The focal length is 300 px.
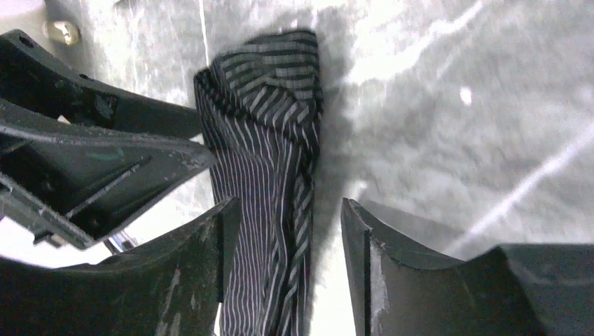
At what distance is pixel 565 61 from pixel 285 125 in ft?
0.338

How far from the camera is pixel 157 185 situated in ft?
0.569

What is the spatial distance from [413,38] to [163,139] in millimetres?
132

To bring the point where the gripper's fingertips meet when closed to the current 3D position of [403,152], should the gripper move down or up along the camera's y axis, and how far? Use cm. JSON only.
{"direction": "up", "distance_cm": 2.5}

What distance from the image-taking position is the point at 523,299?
0.034m

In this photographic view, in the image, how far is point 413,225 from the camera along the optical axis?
0.447 feet

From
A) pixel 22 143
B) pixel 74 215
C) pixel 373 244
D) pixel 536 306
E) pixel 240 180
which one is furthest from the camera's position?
pixel 240 180

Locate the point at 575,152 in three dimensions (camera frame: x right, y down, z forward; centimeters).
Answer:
(8.2, -0.4, 9.0)

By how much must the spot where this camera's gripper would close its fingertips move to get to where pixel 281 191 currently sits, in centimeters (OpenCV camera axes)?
(-0.5, -0.6, 1.1)

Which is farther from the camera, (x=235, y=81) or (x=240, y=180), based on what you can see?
(x=240, y=180)

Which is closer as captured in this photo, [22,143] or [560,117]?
[560,117]

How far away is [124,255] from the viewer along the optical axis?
83 millimetres

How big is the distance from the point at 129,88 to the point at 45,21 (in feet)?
0.511

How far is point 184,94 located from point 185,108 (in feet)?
0.102

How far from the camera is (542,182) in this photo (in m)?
0.098

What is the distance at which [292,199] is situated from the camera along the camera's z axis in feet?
0.524

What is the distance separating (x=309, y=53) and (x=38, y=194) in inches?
5.71

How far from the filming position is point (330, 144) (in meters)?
0.153

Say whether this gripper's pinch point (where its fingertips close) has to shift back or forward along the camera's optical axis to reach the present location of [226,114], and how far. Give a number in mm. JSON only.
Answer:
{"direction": "forward", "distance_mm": 21}

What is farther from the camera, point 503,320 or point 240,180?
point 240,180

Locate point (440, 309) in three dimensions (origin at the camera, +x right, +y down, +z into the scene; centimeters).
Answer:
(2.4, 2.5, 5.3)

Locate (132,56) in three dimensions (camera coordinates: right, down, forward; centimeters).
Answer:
(-15.8, -10.3, 28.1)

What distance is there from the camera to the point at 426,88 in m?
0.114

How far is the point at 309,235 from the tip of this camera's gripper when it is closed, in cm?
3.0

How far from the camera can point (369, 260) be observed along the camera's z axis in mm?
88

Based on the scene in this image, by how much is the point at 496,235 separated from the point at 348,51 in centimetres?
9.4

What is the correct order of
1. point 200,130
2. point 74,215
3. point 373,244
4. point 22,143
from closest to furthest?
point 373,244, point 22,143, point 74,215, point 200,130
